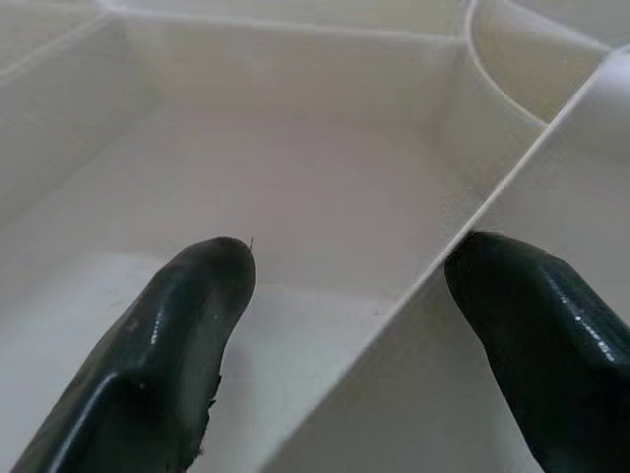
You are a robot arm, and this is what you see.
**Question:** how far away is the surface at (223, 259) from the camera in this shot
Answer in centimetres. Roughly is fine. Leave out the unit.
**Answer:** 8

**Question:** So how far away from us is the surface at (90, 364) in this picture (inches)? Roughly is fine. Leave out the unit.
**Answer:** 2

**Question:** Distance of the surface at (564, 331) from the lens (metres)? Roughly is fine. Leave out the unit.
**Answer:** 0.06

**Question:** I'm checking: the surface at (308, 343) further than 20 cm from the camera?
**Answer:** no

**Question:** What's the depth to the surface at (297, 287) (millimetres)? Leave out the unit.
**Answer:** 108

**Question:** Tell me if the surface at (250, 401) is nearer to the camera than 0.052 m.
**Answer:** no

